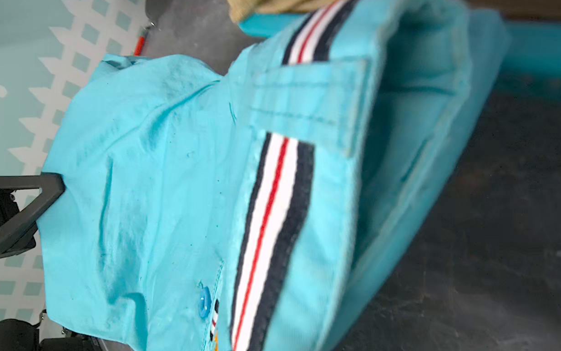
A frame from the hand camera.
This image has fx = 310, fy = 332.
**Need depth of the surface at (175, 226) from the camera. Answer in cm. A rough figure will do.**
approx. 23 cm

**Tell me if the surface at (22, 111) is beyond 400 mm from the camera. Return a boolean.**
true

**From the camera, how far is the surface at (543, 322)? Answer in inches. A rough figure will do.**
approx. 6 in

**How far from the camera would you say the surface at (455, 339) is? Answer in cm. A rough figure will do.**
approx. 17 cm

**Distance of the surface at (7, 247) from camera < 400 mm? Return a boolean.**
true

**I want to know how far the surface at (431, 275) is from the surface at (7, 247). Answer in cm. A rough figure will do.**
approx. 34 cm

